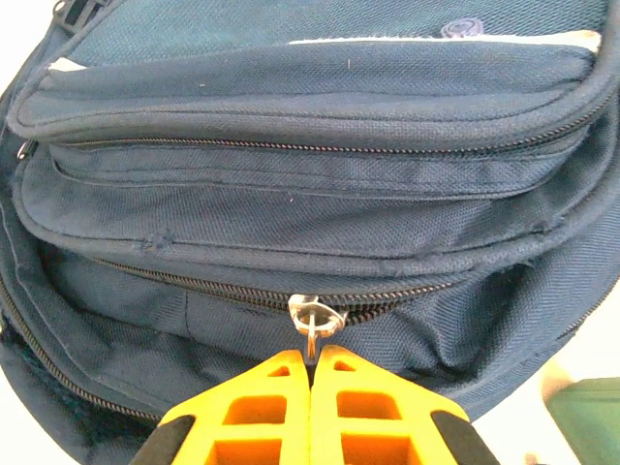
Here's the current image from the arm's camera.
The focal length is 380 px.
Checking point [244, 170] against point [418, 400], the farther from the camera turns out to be point [244, 170].
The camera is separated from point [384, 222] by 8.8 centimeters.
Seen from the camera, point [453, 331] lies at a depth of 9.7 centimeters.
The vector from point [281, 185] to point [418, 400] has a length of 5.5 centimeters.
